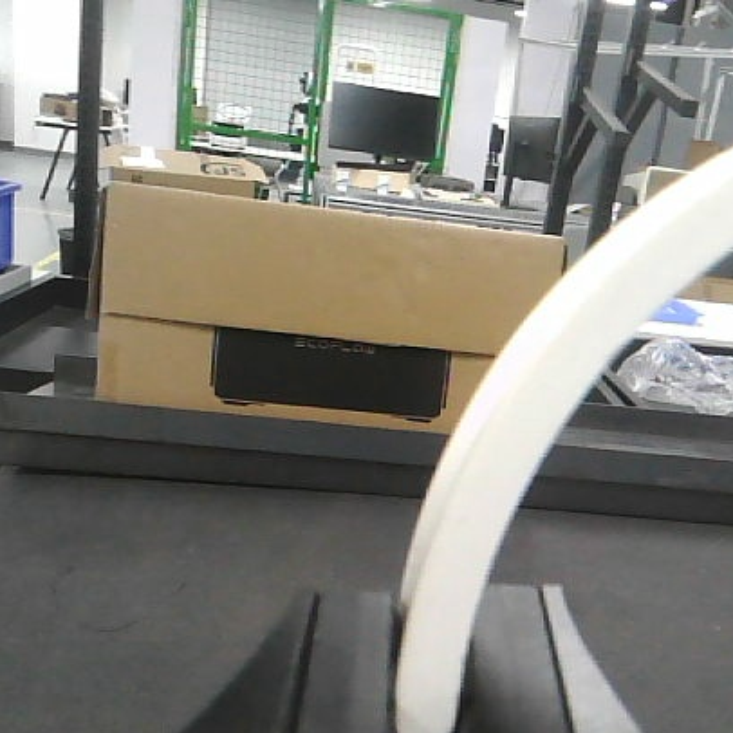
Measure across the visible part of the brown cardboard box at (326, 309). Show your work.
Actual span ≈ 22.2 cm
Endpoints: (315, 418), (338, 210)
Apparent span = √((338 − 315)² + (418 − 210)²) = 209 px
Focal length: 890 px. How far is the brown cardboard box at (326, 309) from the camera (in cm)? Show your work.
Depth = focal length × actual span ÷ apparent span = 890 × 22.2 ÷ 209 = 94.5 cm
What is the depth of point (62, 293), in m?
1.68
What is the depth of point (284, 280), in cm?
89.9
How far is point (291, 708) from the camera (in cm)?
8.4
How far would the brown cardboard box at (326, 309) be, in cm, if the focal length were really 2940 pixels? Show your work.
Depth = focal length × actual span ÷ apparent span = 2940 × 22.2 ÷ 209 = 312.3 cm
